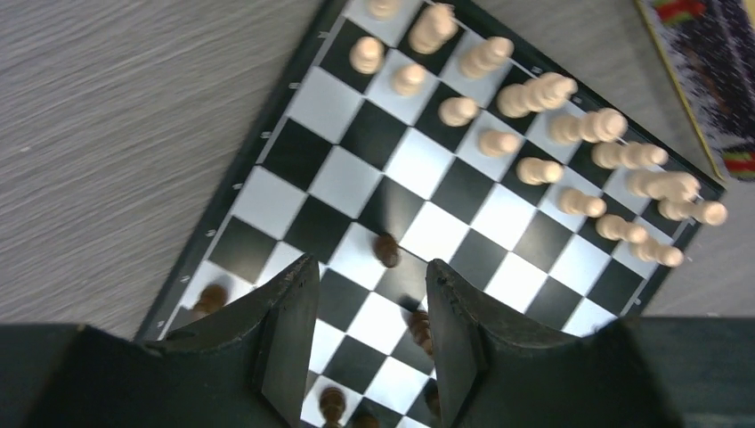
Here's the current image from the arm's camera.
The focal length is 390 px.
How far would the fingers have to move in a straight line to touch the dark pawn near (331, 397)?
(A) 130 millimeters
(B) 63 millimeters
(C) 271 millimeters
(A)

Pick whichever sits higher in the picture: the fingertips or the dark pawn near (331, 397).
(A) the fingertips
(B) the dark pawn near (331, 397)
(A)

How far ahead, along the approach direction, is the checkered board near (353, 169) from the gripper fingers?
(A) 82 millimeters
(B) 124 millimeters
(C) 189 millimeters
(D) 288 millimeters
(A)

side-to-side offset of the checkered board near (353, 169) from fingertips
left: 12 millimeters

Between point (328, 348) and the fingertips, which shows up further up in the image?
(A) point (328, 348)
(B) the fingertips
(B)

